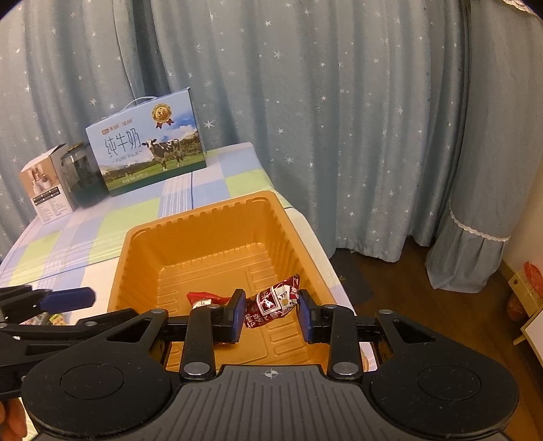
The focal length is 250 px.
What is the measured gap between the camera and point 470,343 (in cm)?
82.7

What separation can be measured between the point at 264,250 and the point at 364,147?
2.664ft

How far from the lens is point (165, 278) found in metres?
0.327

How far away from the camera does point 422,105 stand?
0.734 meters

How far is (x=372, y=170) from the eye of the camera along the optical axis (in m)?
1.001

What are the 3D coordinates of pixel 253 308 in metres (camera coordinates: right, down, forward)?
(-0.010, 0.040, 0.134)

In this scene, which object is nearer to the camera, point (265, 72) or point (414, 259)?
point (265, 72)

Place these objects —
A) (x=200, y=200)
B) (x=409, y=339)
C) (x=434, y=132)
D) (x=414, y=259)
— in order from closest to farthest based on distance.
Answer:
(x=409, y=339)
(x=200, y=200)
(x=434, y=132)
(x=414, y=259)

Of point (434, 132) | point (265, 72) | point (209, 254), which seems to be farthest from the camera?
point (434, 132)

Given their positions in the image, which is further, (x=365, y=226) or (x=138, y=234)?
(x=365, y=226)

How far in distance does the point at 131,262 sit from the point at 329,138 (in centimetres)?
83.9

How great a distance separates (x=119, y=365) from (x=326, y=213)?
1112mm

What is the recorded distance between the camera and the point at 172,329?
84mm

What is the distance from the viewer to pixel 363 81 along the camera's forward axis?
0.771 m

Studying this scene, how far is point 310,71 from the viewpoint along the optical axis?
690mm

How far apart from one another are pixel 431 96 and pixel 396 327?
1133mm

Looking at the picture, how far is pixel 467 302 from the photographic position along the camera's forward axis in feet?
3.226

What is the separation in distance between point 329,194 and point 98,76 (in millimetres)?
977

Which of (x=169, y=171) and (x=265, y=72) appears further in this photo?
(x=265, y=72)

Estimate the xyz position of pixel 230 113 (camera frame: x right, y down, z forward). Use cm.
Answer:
(-12.5, -37.7, 71.7)

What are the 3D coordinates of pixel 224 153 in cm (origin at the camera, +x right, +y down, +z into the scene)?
(-12.7, -22.3, 66.2)

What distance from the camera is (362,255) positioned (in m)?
1.325

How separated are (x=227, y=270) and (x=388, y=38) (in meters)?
0.948
